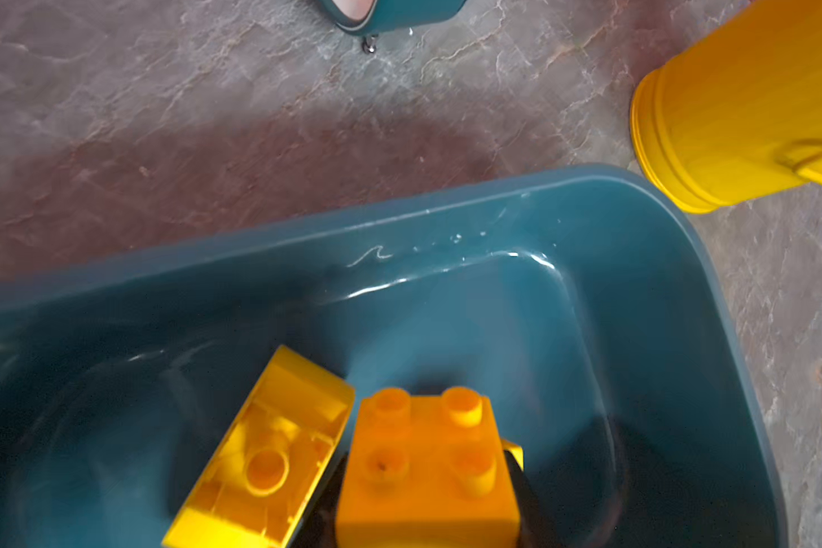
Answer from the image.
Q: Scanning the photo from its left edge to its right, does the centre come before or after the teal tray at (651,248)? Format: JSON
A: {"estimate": "before"}
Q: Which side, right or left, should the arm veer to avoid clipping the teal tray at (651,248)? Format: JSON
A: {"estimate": "left"}
